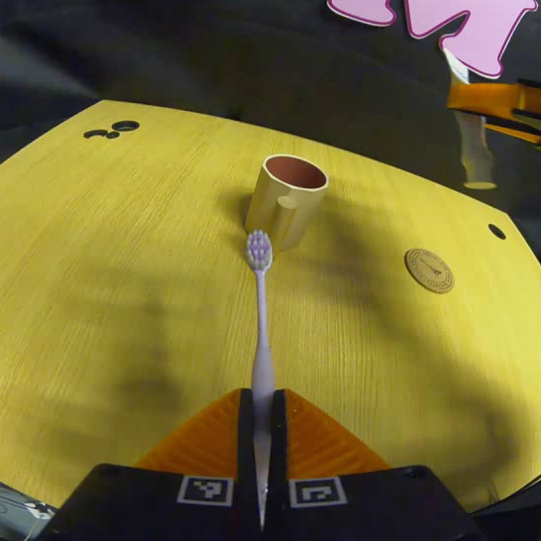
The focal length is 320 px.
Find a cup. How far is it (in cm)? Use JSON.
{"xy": [287, 192], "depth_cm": 31.3}
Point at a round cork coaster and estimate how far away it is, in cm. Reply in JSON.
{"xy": [428, 270], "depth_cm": 41.9}
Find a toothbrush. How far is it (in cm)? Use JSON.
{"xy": [256, 245], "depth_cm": 16.7}
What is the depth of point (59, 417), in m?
0.171
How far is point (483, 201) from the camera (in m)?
0.671
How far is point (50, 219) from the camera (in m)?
0.304
